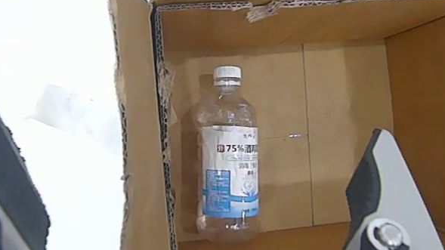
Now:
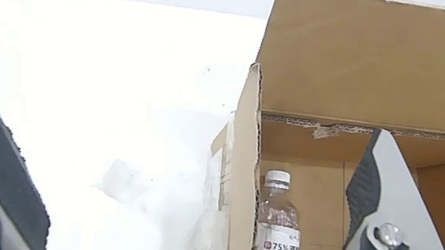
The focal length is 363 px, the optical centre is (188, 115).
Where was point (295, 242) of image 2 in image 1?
[251, 140]
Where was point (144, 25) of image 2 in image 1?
out of view
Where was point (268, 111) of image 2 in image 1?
out of view
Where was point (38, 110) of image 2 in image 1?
out of view
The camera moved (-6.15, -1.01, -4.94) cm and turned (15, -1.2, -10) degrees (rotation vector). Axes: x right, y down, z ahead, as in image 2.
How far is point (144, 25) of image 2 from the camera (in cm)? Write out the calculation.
Same point in image 1: out of view, so can't triangulate
Depth by eye ≈ 51.4 cm
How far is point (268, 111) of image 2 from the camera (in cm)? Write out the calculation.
Same point in image 1: out of view, so can't triangulate
Depth by eye ≈ 33.1 cm
